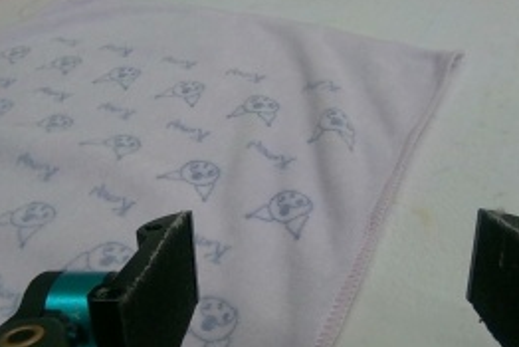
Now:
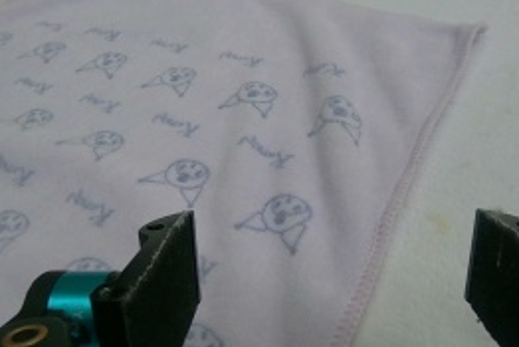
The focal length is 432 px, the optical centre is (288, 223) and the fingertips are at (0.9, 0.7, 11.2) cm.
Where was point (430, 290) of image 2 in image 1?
[415, 270]
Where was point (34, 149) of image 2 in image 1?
[58, 149]
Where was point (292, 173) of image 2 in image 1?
[294, 173]
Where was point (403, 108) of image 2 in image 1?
[391, 121]
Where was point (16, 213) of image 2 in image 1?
[44, 204]
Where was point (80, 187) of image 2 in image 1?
[102, 182]
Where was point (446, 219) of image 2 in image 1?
[429, 212]
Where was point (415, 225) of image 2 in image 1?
[402, 217]
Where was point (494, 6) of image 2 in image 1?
[470, 37]
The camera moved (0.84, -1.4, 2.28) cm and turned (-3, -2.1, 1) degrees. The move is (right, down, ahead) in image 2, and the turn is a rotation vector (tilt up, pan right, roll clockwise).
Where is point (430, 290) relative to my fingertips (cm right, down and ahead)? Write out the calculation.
In image 1: (415, 270)
Lens distortion: small
Corrected for the turn = (415, 270) rotated by (3, 2.1, -1) degrees = (432, 245)
Shift in y = 245 − 290 = -45 px
Pixels from centre = 245 − 223 = 22 px
Depth = (focal length × move down − pixels from centre × move ahead) ÷ shift = (432 × (-1.4) − 22 × 2.28) ÷ (-45) = (-604.8 − 50.16) ÷ (-45) = -654.96 ÷ (-45) = 14.6 cm
Right of the camera = (x − centre x) × depth ÷ focal length = (430 − 288) × 14.6 ÷ 432 = 4.8 cm
Down from the camera = (y − centre y) × depth ÷ focal length = (290 − 223) × 14.6 ÷ 432 = 2.3 cm
Offset = (right, down, depth) − fingertips = (4.8, 2.3, 14.6) − (0.9, 0.7, 11.2) = (3.9, 1.6, 3.4) cm
Would the fingertips close on that exact spot? no
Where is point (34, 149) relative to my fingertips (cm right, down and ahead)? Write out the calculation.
In image 1: (58, 149)
Lens distortion: small
Corrected for the turn = (58, 149) rotated by (3, 2.1, -1) degrees = (74, 131)
Shift in x = 74 − 34 = 40 px
Pixels from centre = 74 − 288 = -214 px
Depth = (focal length × move right − pixels from centre × move ahead) ÷ shift = (432 × 0.84 − (-214) × 2.28) ÷ 40 = (362.88 − (-487.92)) ÷ 40 = 850.8 ÷ 40 = 21.3 cm
Right of the camera = (x − centre x) × depth ÷ focal length = (34 − 288) × 21.3 ÷ 432 = -12.5 cm
Down from the camera = (y − centre y) × depth ÷ focal length = (149 − 223) × 21.3 ÷ 432 = -3.6 cm
Offset = (right, down, depth) − fingertips = (-12.5, -3.6, 21.3) − (0.9, 0.7, 11.2) = (-13.4, -4.3, 10.1) cm
Would the fingertips close on that exact spot? no
